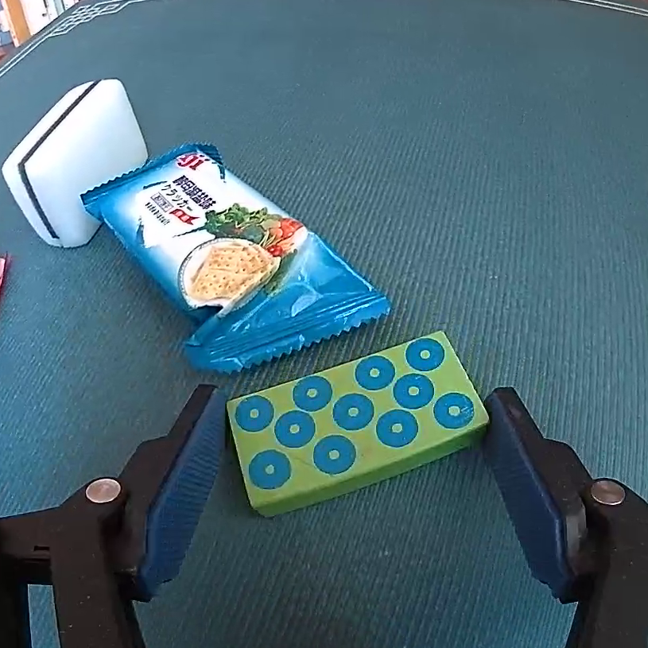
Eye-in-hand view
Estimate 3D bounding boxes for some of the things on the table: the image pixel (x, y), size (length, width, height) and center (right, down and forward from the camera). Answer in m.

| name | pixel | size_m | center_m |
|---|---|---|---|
| blue snack packet | [258, 285] | [0.106, 0.050, 0.023] | [-0.036, -0.021, 0.155] |

